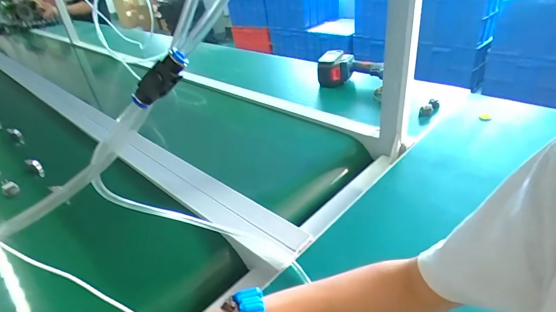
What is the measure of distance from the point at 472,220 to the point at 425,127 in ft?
1.680

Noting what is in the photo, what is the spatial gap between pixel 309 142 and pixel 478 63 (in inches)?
79.61

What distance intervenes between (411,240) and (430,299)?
20.9 centimetres

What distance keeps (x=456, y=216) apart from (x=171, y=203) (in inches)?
19.90

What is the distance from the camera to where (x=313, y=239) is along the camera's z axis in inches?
20.85

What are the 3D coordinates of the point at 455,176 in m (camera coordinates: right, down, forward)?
(0.331, 0.039, 0.644)

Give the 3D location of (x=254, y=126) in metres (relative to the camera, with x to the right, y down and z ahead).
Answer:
(-0.060, -0.077, 0.892)

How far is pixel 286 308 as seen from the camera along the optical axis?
352 millimetres

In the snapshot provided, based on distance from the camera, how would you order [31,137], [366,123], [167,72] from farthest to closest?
[31,137] > [366,123] > [167,72]

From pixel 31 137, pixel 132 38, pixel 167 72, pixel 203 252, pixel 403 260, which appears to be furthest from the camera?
pixel 132 38

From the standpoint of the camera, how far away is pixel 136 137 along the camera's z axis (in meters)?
0.860

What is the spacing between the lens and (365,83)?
1011 millimetres

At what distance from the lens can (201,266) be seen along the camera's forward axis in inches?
23.48

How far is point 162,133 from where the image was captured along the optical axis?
3.271 feet

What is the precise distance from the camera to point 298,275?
48.2 centimetres

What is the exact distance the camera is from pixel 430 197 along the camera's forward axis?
2.011ft

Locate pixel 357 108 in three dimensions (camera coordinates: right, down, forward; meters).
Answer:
(0.206, -0.124, 0.898)

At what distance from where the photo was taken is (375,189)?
0.608 meters

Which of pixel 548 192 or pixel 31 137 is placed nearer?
pixel 548 192

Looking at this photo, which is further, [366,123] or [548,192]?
[366,123]

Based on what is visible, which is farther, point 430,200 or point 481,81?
point 481,81

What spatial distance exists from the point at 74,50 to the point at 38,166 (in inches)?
58.28

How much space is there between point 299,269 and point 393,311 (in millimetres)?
151
